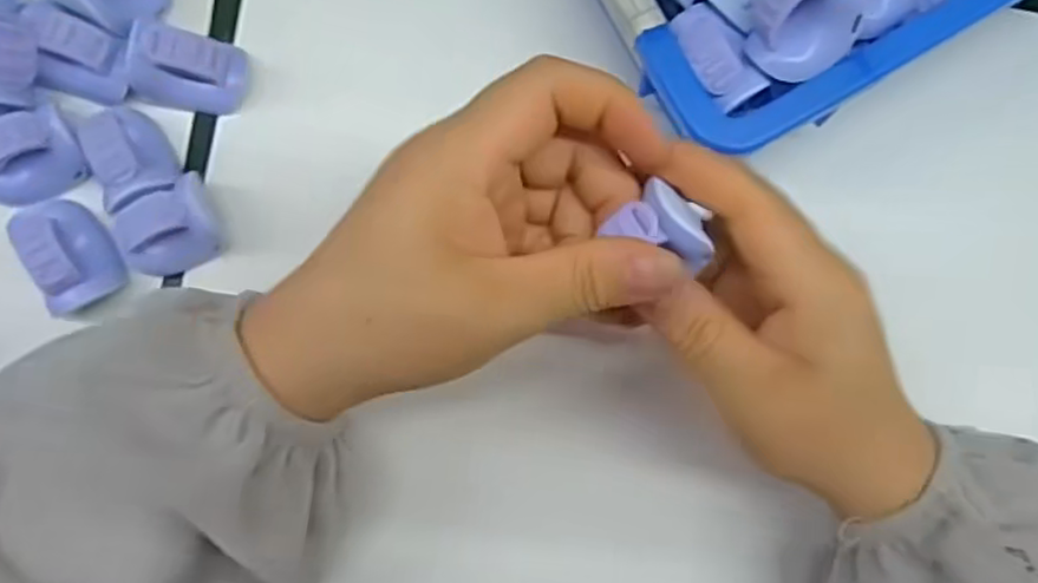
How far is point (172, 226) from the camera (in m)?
0.283
